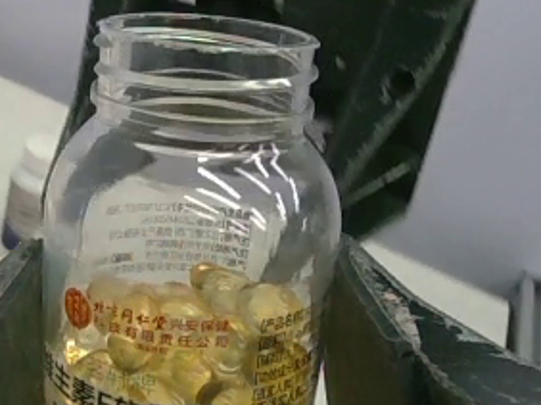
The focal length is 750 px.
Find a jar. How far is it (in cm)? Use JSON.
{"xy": [194, 214], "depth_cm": 10.9}
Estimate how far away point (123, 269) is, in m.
0.11
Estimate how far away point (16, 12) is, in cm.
89.0
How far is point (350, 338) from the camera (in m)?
0.11
